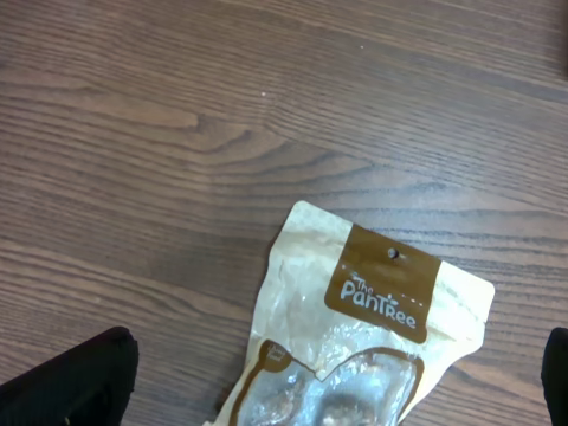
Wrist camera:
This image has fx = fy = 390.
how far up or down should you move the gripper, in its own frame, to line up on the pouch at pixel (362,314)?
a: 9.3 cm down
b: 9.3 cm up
a
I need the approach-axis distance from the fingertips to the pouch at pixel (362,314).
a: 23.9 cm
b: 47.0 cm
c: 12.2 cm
c
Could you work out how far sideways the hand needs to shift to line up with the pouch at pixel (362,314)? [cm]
1.8 cm right
